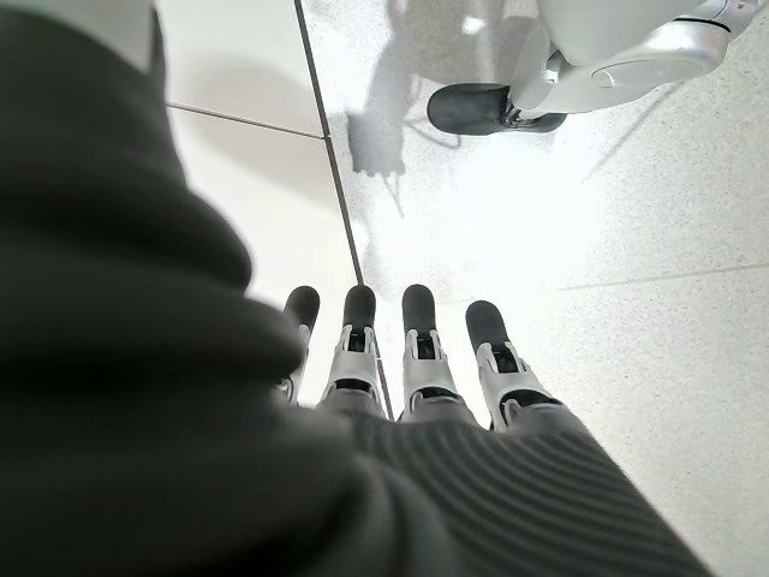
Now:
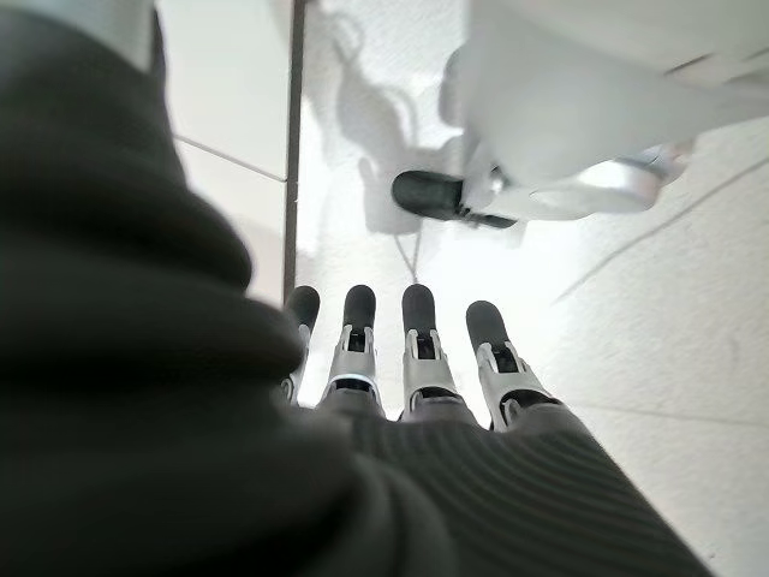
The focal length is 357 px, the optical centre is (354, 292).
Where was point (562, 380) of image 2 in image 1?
[637, 261]
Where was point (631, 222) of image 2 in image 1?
[686, 82]
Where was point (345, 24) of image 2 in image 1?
out of view
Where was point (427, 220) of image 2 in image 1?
[467, 139]
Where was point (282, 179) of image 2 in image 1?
[321, 136]
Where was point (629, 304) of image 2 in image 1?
[696, 169]
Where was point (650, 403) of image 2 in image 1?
[729, 262]
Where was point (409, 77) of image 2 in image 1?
out of view
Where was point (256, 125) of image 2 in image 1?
[286, 85]
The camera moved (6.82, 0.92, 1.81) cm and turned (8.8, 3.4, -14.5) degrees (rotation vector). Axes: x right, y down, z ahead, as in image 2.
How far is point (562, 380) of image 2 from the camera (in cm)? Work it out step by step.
In image 1: (637, 261)
Lens distortion: small
With the camera's turn undone = (637, 261) rotated by (-8.8, -3.4, 14.5) degrees = (600, 383)
Disparity in x = 600 - 562 = 38 px
Pixels from centre = 600 - 354 = 246 px
Depth = (focal length * move right - pixels from centre * move ahead) / disparity = (357 * 6.82 - 246 * 1.81) / 38 = (2434.74 - 445.26) / 38 = 1989.48 / 38 = 52.4 cm
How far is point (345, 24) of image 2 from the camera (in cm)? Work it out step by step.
In image 1: out of view, so can't triangulate
Depth by eye: about 56.6 cm
